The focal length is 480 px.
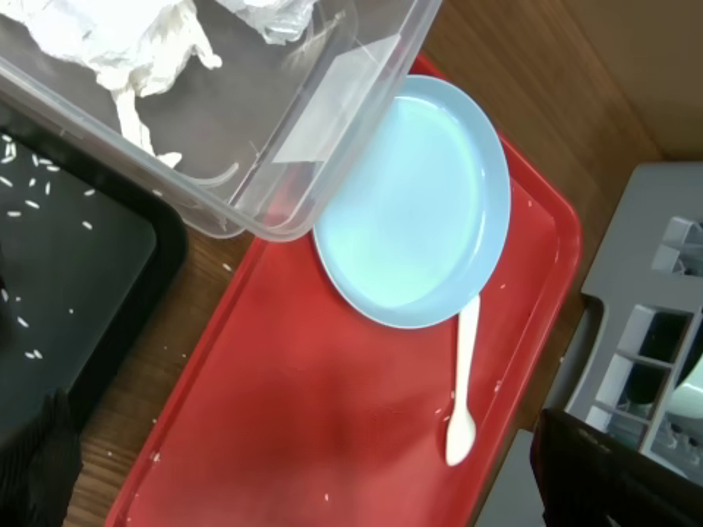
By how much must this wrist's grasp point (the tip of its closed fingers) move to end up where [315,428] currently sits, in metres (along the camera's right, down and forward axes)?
(-0.017, 0.088, 0.256)

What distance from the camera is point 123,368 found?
27.6 centimetres

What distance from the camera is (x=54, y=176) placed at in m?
0.245

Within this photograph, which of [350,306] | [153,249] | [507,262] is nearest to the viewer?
[153,249]

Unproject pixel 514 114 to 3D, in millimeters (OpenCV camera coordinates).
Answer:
(142, -131, 432)

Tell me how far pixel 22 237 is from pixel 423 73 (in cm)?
29.1

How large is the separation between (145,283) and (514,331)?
0.331 m

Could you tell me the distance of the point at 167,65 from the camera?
0.799 feet

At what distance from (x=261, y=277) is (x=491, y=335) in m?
0.229

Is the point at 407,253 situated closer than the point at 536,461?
No

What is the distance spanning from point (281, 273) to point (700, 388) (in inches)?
14.15

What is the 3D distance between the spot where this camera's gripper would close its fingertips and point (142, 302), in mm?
216

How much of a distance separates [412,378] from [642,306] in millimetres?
232

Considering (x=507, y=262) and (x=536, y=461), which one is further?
(x=507, y=262)

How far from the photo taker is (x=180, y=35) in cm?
24.5

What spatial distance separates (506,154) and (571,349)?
0.220 meters

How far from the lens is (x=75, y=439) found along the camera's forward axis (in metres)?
0.092

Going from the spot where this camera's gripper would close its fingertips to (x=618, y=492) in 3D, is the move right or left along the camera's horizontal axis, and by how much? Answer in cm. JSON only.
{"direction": "right", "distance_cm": 4.9}

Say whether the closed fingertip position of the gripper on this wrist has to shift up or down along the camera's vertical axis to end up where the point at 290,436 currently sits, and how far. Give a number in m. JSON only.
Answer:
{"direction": "down", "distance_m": 0.092}

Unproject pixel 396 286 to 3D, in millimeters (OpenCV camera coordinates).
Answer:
(34, 18, 374)

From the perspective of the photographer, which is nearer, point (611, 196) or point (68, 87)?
point (68, 87)

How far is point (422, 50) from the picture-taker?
0.372m

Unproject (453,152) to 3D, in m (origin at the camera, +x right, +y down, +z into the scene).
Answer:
(0.080, -0.089, 0.390)

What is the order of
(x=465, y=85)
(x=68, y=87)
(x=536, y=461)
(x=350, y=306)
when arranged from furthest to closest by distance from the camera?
(x=465, y=85)
(x=350, y=306)
(x=68, y=87)
(x=536, y=461)

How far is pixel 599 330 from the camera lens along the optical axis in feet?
1.556

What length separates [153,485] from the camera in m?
0.290

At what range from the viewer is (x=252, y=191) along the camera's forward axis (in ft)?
0.948
